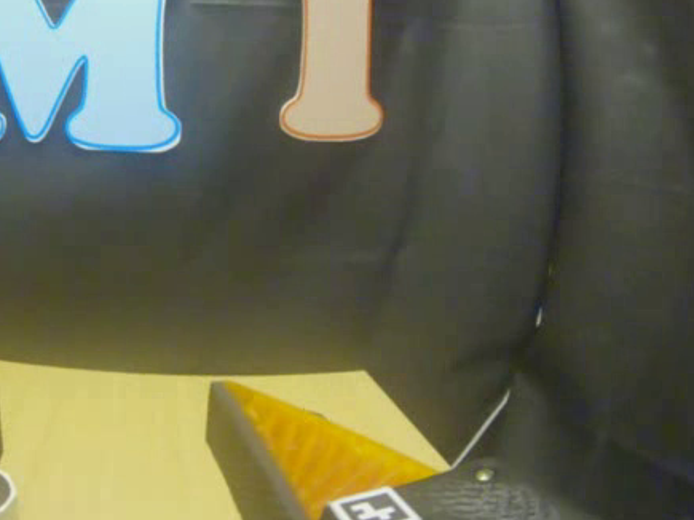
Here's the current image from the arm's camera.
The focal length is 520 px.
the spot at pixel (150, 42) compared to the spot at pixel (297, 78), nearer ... The spot at pixel (150, 42).
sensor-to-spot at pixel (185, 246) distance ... 65.9 centimeters.
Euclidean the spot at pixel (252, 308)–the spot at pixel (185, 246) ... 14.5 centimeters.
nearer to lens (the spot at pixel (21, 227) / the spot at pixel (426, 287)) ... The spot at pixel (21, 227).
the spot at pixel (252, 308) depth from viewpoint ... 72.6 centimeters.
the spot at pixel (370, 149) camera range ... 70.3 centimeters.
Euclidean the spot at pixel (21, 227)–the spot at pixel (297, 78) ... 43.9 centimeters.
